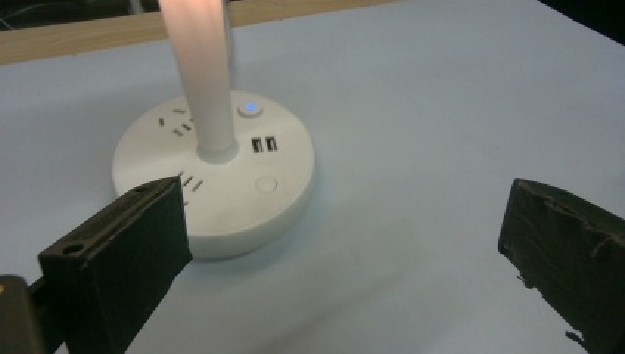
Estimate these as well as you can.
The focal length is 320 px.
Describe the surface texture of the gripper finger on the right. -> It is dark and looks rough, with a ragged, torn edge.
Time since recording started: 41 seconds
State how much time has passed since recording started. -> 41 seconds have passed since recording started.
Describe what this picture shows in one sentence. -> A white lamp-like device with a round base containing power outlets and USB ports stands on a pale surface, with two dark gripper fingers at the sides of the view.
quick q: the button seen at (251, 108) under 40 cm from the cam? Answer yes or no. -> yes
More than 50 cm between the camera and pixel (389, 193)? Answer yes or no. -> no
